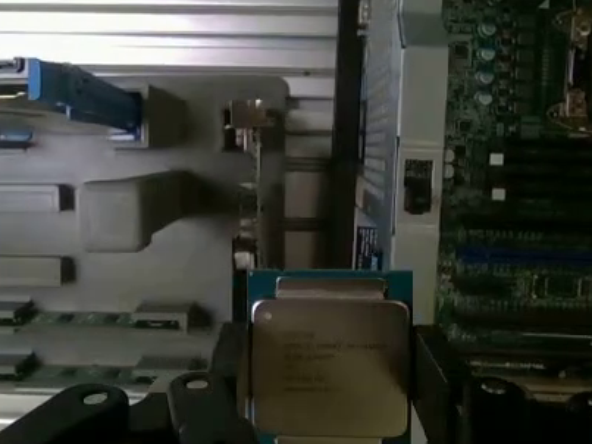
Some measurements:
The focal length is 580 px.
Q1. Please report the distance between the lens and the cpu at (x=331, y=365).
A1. 14.4 centimetres

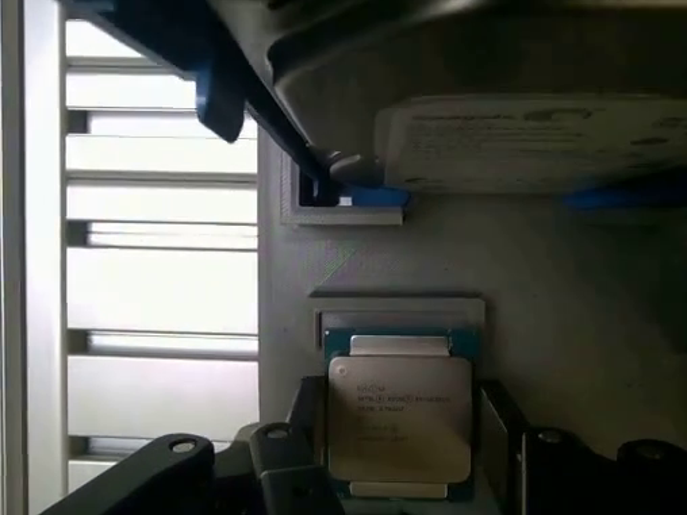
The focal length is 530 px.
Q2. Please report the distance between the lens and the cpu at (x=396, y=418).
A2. 14.9 centimetres

